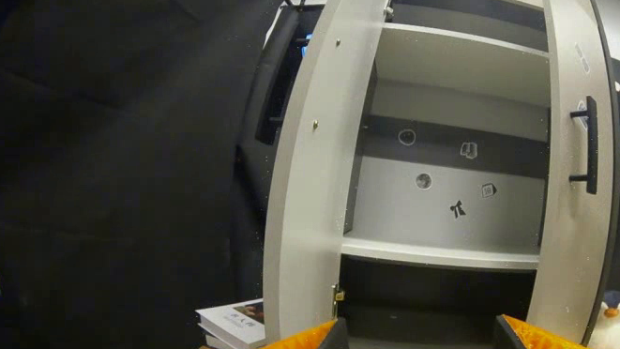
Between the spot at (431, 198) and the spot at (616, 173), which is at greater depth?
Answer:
I'd go with the spot at (431, 198).
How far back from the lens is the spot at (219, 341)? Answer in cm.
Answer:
It's 44.0 cm away.
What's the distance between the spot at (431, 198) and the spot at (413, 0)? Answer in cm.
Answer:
Roughly 56.1 cm in a straight line.
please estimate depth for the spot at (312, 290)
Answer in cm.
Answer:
That's 29.7 cm.
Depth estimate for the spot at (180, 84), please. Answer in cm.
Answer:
It's about 77.3 cm away.
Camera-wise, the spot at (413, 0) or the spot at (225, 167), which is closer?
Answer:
the spot at (413, 0)
